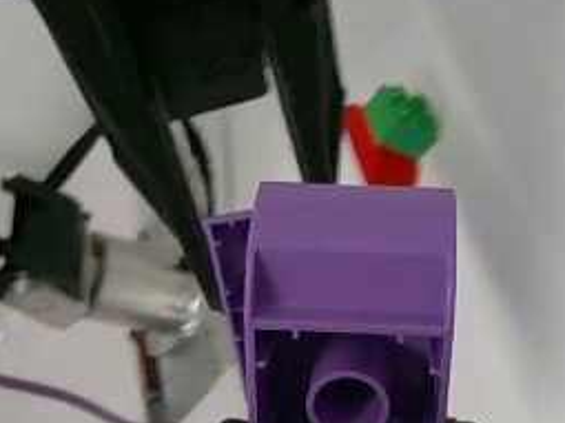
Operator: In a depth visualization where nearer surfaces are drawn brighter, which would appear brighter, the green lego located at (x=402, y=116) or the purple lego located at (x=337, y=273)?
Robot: the purple lego
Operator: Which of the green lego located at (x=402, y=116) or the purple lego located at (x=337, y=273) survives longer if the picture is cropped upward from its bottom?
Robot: the green lego
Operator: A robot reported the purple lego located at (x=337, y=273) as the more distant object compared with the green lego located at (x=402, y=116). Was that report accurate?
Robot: no
